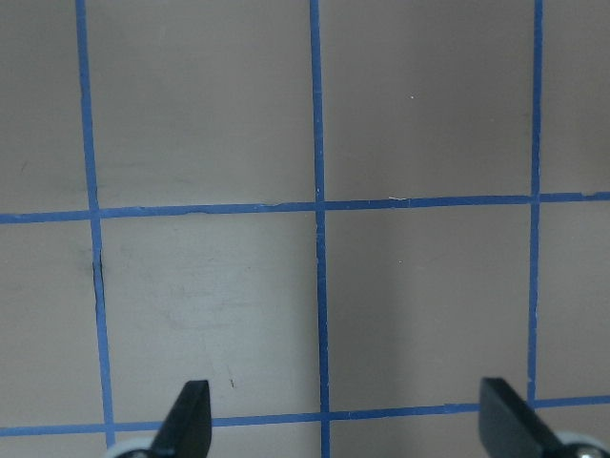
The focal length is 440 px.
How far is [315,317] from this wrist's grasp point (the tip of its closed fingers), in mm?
333

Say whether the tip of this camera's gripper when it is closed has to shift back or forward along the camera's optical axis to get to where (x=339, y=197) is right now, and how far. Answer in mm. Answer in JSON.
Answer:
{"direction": "forward", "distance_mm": 320}

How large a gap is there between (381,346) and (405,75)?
299 mm

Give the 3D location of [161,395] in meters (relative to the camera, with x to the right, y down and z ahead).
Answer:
(-0.164, 0.186, 0.490)

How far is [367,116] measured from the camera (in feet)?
1.556

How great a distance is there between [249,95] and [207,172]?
92mm

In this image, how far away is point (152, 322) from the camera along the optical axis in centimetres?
48.2

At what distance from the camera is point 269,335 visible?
490 mm

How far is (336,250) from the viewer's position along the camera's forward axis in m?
0.485

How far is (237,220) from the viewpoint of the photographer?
0.477 metres

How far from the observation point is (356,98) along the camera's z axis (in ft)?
1.549

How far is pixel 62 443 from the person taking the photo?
489 mm

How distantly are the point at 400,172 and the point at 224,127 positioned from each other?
196 mm

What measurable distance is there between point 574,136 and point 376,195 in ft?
0.756

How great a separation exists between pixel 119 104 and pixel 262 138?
0.152 metres

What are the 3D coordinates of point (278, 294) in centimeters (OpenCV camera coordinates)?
(-3.4, 7.3, 48.6)

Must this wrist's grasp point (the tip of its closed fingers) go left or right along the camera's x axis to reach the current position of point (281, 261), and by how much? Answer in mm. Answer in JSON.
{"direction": "left", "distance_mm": 42}

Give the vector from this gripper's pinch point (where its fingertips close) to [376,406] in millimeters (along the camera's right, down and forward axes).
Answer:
(64, 145, 343)

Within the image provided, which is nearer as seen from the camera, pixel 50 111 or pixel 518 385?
pixel 50 111

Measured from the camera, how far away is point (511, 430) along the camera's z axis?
122mm

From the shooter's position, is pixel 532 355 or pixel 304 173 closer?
pixel 304 173

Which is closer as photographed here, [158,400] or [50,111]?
[50,111]

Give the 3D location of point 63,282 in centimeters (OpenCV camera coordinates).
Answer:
(-26.4, 5.9, 47.3)

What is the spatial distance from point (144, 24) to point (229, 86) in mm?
106

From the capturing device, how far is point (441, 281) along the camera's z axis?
19.44 inches
